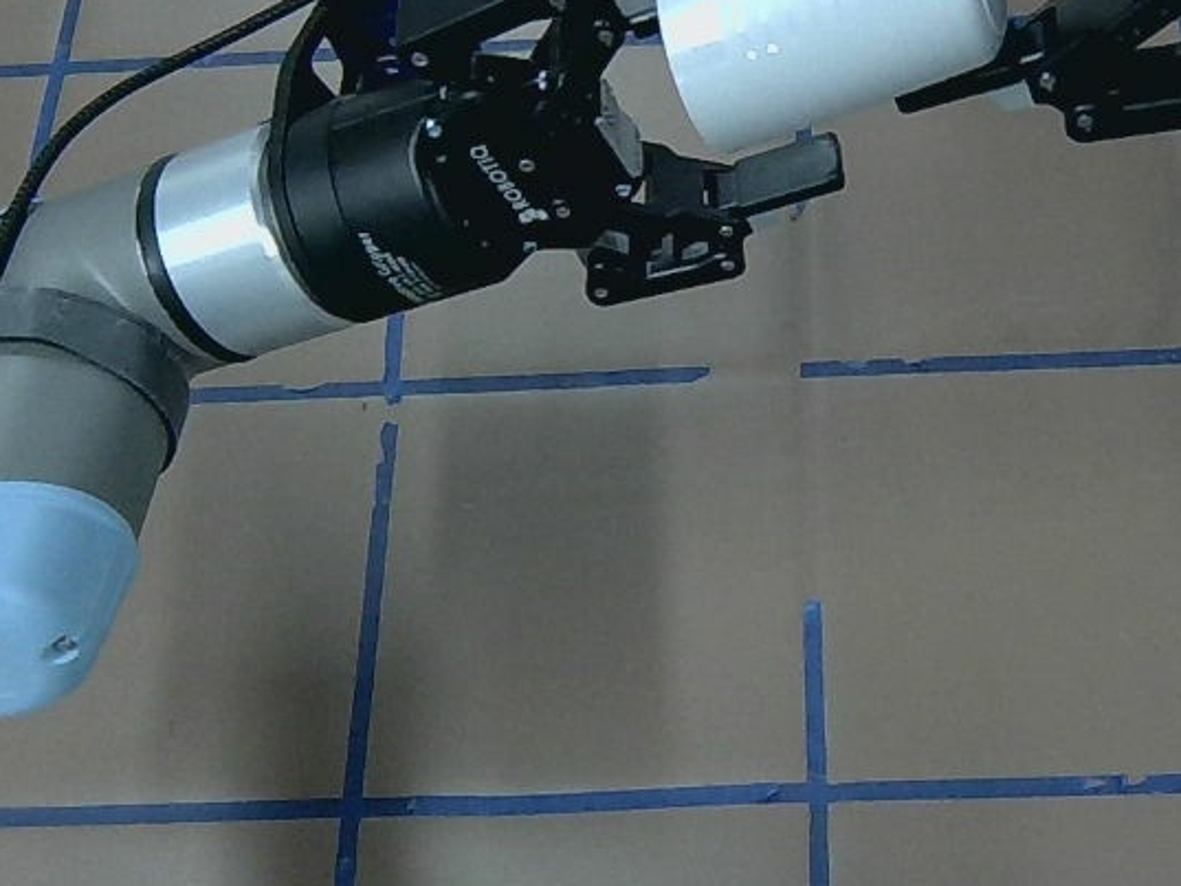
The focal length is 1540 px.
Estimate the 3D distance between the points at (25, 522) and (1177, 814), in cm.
55.7
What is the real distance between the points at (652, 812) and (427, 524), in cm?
20.8
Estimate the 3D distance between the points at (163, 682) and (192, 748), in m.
0.04
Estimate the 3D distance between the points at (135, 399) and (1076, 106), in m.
0.31
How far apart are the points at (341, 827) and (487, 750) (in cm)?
8.3
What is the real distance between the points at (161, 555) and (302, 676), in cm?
11.3
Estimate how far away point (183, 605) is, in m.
0.84
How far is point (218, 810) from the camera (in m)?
0.80
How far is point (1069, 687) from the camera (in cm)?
80.1
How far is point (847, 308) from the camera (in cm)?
90.1
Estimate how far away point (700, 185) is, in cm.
54.5
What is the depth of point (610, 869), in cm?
77.3
